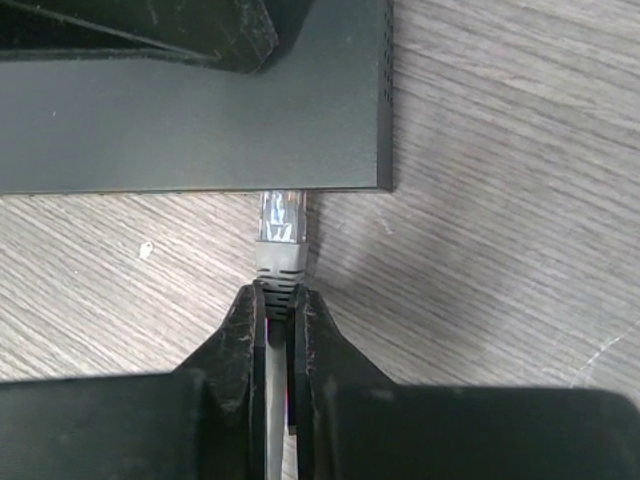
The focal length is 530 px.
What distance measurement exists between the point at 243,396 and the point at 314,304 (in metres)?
0.055

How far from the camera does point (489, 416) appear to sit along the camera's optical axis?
0.033 m

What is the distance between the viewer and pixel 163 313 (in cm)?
17.3

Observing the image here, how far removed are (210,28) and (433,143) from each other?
0.068m

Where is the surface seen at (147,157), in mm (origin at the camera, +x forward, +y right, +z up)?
(145, -48, 23)

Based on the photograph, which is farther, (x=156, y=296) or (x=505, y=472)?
(x=156, y=296)

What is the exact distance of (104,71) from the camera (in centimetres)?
14.7

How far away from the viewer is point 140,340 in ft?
0.579

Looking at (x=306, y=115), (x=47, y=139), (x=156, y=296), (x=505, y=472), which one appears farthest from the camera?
(x=156, y=296)

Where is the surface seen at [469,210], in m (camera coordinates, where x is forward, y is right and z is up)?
(0.145, 0.041, 0.008)

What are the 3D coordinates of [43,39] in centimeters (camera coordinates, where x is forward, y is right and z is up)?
(9.7, -5.3, 3.9)

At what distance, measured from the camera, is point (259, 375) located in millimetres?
97

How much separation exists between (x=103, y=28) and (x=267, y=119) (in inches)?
1.75

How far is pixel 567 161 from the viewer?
0.138 metres

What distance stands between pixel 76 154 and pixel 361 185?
0.282 ft

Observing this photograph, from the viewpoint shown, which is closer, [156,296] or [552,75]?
[552,75]

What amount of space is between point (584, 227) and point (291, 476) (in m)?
0.112

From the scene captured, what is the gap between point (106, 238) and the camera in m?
0.179

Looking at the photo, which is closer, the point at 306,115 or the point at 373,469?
the point at 373,469

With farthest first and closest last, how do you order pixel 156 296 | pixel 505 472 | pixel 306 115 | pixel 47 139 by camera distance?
pixel 156 296, pixel 47 139, pixel 306 115, pixel 505 472

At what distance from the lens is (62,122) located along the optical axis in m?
0.152

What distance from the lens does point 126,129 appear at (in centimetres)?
14.6
